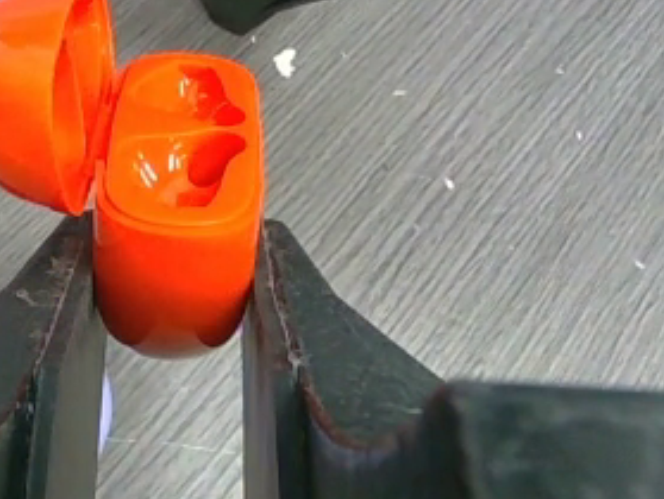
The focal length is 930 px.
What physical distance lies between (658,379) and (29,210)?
185mm

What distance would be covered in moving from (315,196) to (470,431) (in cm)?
23.8

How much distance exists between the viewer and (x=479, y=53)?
12.30 inches

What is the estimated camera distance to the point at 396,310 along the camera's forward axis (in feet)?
0.898

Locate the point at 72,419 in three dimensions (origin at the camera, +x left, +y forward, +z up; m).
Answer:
(0.029, 0.105, -0.019)

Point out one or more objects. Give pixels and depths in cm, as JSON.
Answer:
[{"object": "orange-red charging case", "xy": [179, 196], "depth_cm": 11.3}]

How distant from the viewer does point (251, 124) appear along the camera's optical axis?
12.3 centimetres

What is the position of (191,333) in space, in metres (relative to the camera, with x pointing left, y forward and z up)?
(0.018, 0.117, -0.010)

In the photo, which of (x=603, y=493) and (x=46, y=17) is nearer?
(x=603, y=493)

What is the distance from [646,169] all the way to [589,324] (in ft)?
0.192

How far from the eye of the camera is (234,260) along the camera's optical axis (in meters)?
0.112

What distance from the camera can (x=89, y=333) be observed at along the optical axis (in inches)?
4.69

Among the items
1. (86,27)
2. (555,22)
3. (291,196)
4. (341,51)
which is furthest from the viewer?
(555,22)

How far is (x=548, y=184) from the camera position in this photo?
11.86 inches

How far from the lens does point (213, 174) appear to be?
11.7 cm

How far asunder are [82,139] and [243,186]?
0.021m

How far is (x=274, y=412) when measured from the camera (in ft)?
0.298

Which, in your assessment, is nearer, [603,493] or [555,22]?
[603,493]
